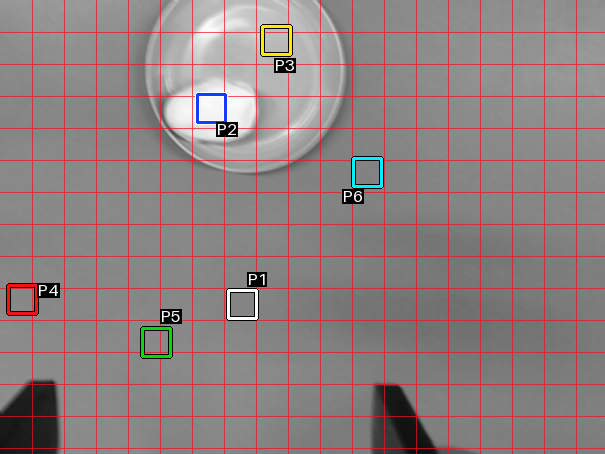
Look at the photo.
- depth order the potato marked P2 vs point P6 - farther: point P6
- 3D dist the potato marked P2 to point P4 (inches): 12.8
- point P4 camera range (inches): 23.7
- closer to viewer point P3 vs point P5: point P3
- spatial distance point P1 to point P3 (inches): 11.6
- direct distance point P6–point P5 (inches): 12.3
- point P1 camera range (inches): 24.5
